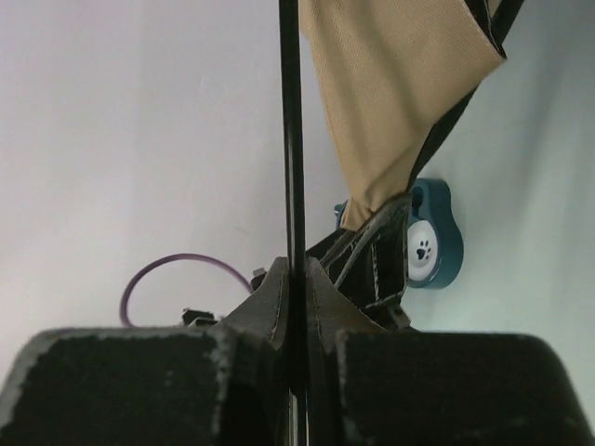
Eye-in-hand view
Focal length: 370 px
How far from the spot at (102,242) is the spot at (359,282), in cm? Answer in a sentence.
That's roughly 61.8 centimeters.

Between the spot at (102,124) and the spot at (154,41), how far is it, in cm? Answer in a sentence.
That's roughly 18.3 centimeters.

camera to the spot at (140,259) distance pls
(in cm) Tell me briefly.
Looks like 72.3 centimeters.

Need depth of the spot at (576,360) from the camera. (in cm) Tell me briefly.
35.5 centimeters from the camera.

